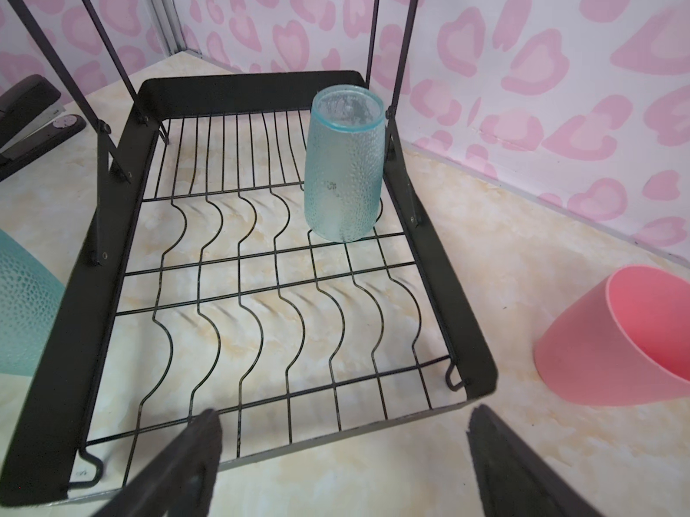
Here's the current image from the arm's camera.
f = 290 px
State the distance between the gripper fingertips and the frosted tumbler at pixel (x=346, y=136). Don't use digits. Eighteen centimetres
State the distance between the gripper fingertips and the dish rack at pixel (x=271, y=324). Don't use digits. Seventeen centimetres
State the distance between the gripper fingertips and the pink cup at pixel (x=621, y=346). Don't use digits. Nineteen centimetres
